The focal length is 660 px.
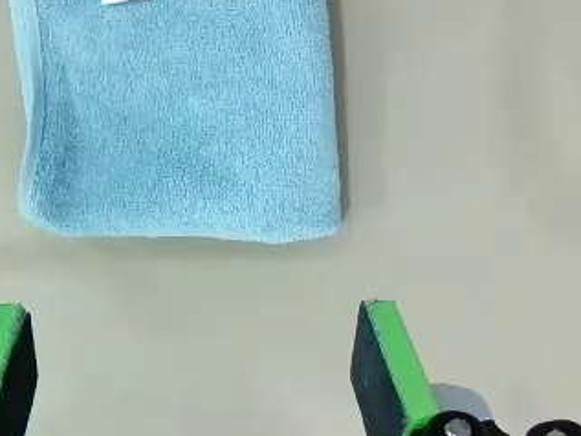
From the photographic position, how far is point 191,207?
1.066 ft

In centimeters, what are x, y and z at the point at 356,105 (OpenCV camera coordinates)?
(3.1, -5.0, 29.7)

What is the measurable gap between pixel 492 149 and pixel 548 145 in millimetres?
26

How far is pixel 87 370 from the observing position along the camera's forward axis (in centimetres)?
41.6

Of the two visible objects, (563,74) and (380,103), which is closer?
(563,74)

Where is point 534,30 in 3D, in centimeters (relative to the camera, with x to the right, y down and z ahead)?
(10.4, -7.5, 25.9)

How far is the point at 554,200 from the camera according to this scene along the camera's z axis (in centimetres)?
28.0

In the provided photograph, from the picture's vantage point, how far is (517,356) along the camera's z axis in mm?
309

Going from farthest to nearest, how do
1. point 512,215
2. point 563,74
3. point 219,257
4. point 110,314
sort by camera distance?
point 110,314 → point 219,257 → point 512,215 → point 563,74

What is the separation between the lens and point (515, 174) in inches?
11.12

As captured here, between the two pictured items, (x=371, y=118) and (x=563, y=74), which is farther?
(x=371, y=118)

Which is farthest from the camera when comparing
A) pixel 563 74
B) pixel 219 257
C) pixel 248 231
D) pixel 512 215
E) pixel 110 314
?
pixel 110 314

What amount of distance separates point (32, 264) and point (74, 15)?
6.61 inches

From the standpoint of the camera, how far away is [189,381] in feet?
1.27

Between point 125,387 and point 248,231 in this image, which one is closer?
point 248,231

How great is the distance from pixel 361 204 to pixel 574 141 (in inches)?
4.03

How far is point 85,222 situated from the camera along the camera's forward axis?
13.20 inches

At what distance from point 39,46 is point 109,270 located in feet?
0.45

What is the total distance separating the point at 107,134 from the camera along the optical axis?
340mm

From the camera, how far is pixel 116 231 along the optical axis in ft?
1.09

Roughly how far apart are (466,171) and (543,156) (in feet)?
0.12

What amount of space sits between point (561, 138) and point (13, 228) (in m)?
0.32

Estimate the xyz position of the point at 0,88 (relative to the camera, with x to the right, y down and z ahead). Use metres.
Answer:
(-0.173, -0.077, 0.366)
